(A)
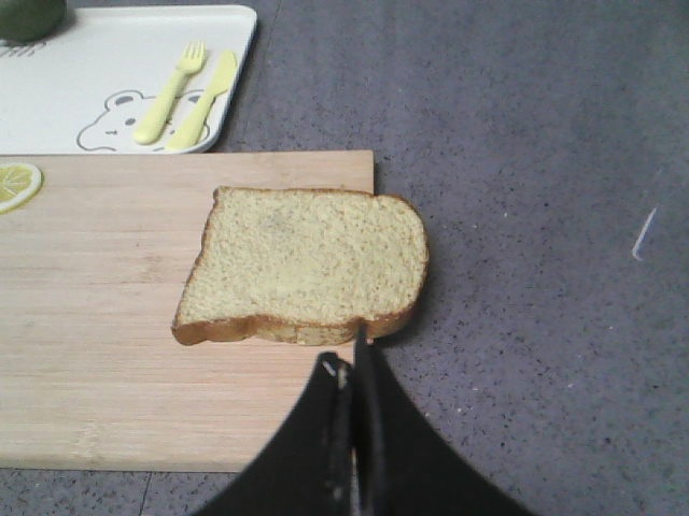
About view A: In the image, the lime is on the left.
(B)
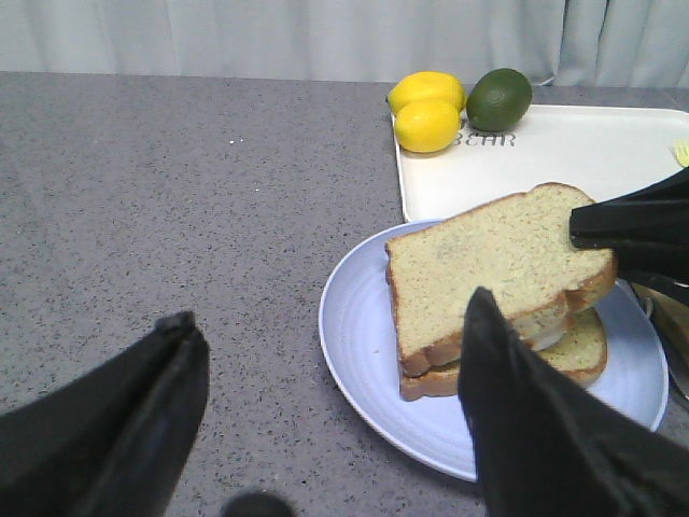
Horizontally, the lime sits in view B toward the right.
